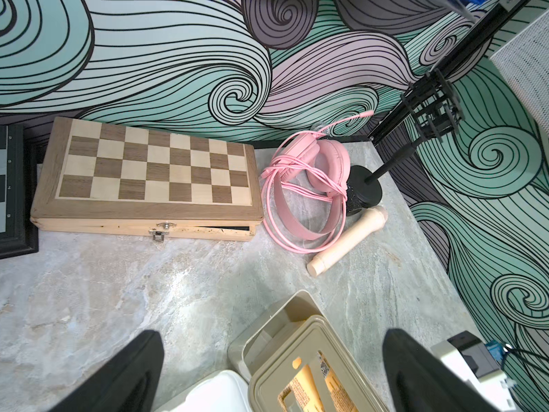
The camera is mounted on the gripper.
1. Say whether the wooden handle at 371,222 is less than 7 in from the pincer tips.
no
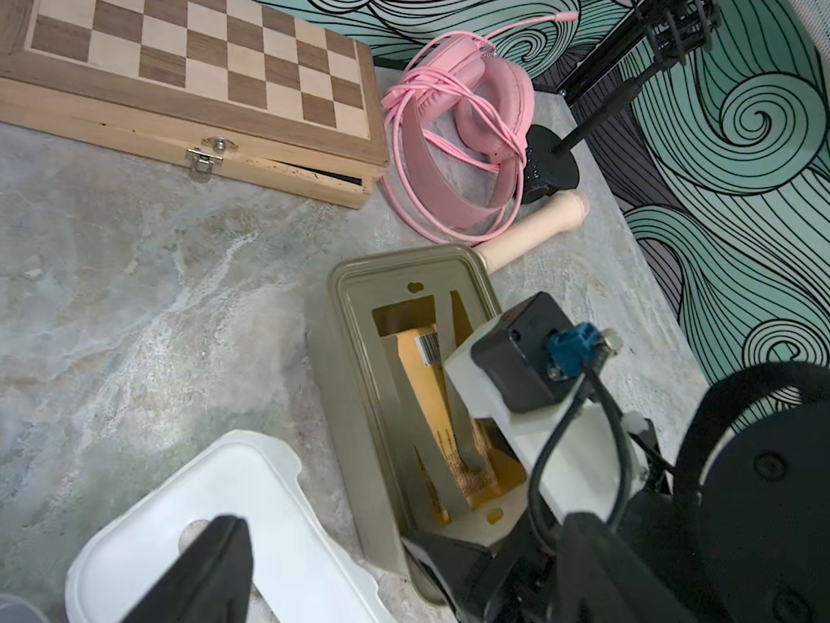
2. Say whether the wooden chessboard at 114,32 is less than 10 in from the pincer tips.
no
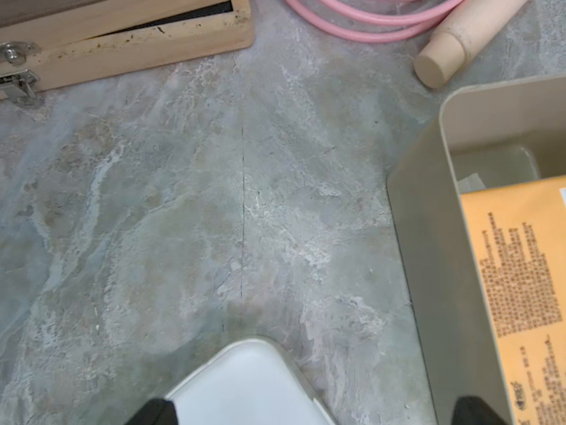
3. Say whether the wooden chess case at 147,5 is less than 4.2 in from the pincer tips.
no
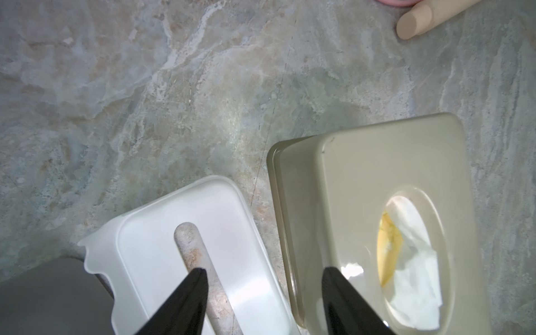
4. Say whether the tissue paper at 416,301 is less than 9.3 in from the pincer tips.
yes
